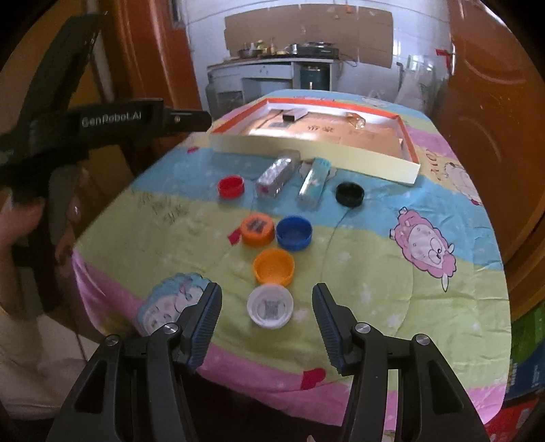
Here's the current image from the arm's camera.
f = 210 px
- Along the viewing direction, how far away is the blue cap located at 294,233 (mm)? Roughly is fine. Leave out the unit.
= 183
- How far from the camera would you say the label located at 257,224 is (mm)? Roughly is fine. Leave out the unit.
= 183
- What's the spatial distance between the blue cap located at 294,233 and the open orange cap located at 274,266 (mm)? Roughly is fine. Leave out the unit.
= 38
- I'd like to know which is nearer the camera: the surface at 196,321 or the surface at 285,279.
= surface at 196,321
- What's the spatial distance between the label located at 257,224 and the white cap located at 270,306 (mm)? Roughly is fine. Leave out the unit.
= 73
